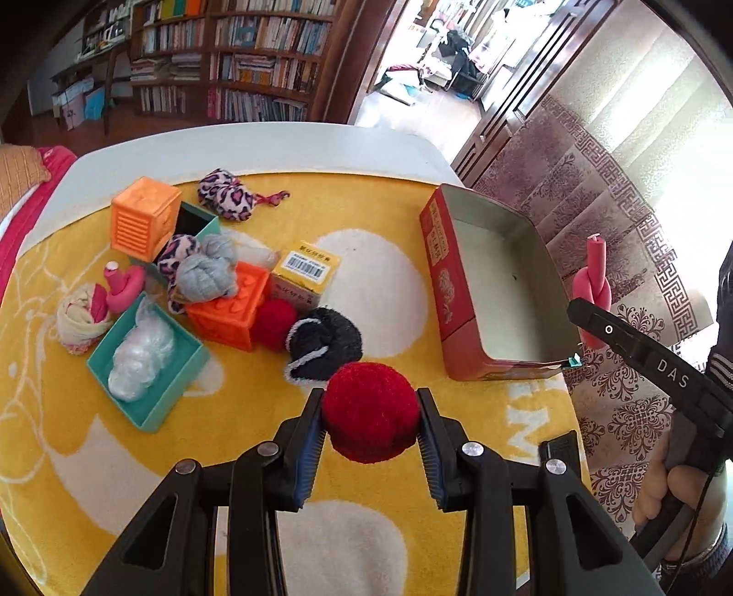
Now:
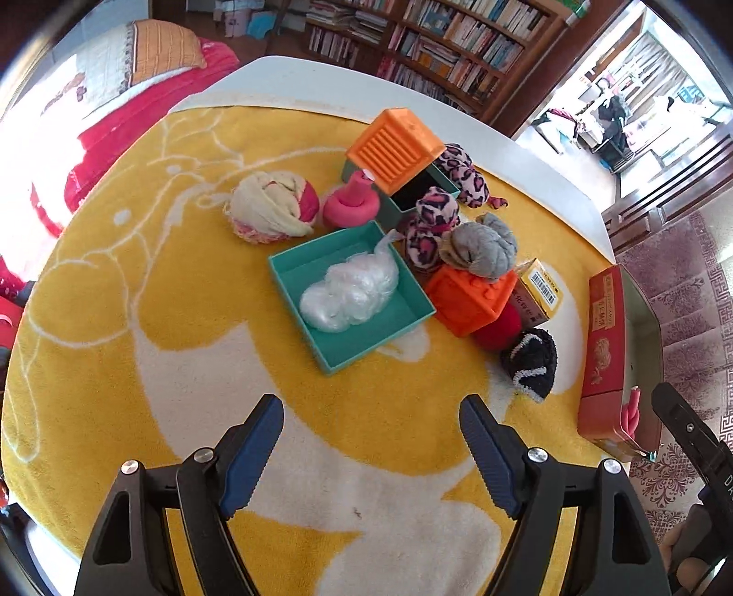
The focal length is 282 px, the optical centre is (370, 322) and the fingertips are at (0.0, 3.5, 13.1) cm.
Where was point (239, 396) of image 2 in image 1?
[114, 469]
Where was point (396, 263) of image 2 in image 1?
[163, 320]
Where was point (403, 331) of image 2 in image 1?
[182, 374]
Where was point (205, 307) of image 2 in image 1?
[74, 414]
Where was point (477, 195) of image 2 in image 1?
[240, 208]
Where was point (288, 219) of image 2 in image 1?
[87, 327]
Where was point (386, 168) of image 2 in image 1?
[136, 243]
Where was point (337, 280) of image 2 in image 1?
[119, 361]
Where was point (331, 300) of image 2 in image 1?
[121, 378]
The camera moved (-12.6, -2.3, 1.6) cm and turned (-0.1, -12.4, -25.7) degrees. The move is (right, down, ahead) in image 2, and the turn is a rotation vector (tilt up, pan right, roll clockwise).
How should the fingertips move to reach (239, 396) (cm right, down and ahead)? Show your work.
In image 1: (114, 469)
Lens distortion: too large to triangulate
Estimated depth ≈ 16.7 cm
Right of the camera ≈ -8.7 cm
Down from the camera ≈ 4.9 cm
From the fingertips = (right, down, depth) − fingertips = (-8.7, 4.9, 16.7) − (0.0, 3.5, 13.1) = (-8.7, 1.4, 3.6) cm
Between the fingers? no
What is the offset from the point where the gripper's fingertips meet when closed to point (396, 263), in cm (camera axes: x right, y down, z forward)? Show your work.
In image 1: (163, 320)
Lens distortion: too large to triangulate
Estimated depth ≈ 19.1 cm
Right of the camera = (x − centre x) × depth ÷ focal length = (396 − 370) × 19.1 ÷ 282 = 1.8 cm
Down from the camera = (y − centre y) × depth ÷ focal length = (263 − 322) × 19.1 ÷ 282 = -4.0 cm
From the fingertips = (right, down, depth) − fingertips = (1.8, -4.0, 19.1) − (0.0, 3.5, 13.1) = (1.8, -7.5, 6.0) cm
Between the fingers? no
